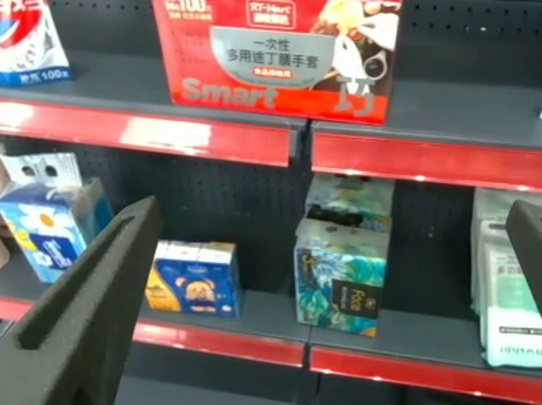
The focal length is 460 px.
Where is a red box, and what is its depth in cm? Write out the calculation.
Pixel: (280, 44)
Edge pixels: (159, 32), (395, 54)
Apparent size = √((395 − 159)² + (54 − 32)²) = 237 px
Physical size ≈ 23.4 cm
Distance from the camera = focal length × physical size / apparent size = 460 × 23.4 / 237 = 45.4 cm
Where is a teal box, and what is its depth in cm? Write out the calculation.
Pixel: (57, 216)
Edge pixels: (17, 241), (102, 193)
Apparent size = √((102 − 17)² + (241 − 193)²) = 98 px
Physical size ≈ 15.8 cm
Distance from the camera = focal length × physical size / apparent size = 460 × 15.8 / 98 = 74.2 cm
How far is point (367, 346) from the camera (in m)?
0.731
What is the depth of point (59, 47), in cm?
51.4
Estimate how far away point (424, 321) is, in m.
0.774
